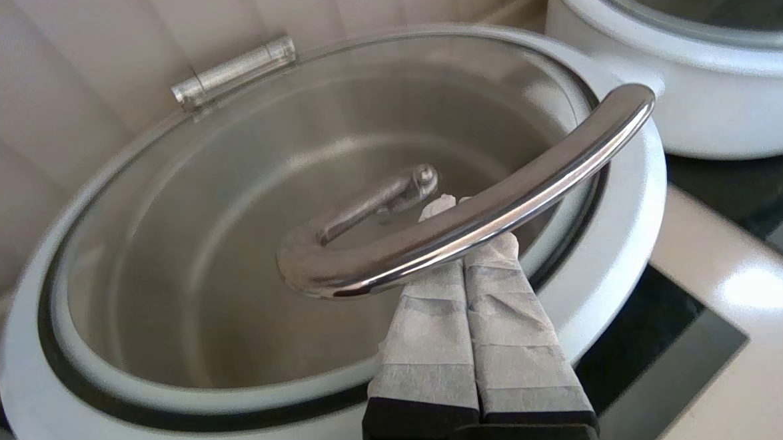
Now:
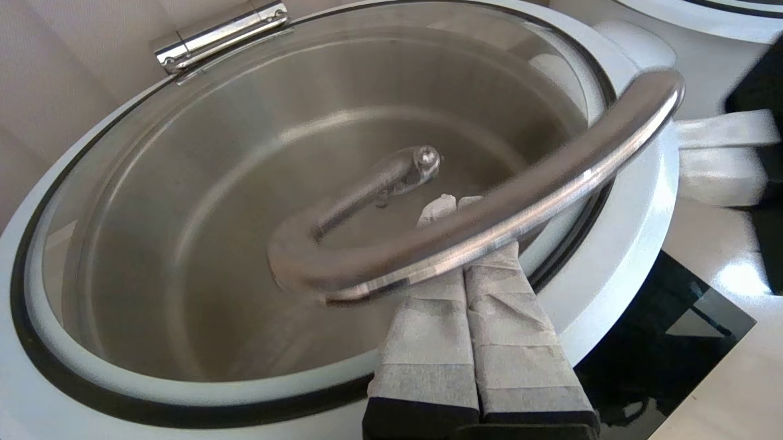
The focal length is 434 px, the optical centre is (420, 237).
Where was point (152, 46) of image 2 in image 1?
[171, 86]
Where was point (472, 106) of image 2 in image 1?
[472, 135]
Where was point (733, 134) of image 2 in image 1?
moved
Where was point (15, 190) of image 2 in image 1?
[40, 222]
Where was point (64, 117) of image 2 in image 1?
[87, 152]
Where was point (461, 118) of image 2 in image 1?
[462, 147]
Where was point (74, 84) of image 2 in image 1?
[97, 122]
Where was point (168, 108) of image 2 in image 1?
[186, 143]
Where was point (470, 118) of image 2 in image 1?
[470, 147]
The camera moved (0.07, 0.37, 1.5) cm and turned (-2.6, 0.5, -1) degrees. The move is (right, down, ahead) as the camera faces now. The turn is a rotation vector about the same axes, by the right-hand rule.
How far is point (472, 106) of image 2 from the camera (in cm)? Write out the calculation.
Match in image 1: (472, 135)
Lens distortion: small
With the camera's turn undone = (472, 135) rotated by (2.6, -0.5, 1) degrees = (471, 115)
Parallax in y = 115 - 106 = 9 px, too small to triangulate
Estimated depth ≈ 34.7 cm
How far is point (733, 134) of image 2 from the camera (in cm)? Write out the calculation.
Match in image 1: it moved, so can't triangulate
Estimated depth ≈ 20.1 cm
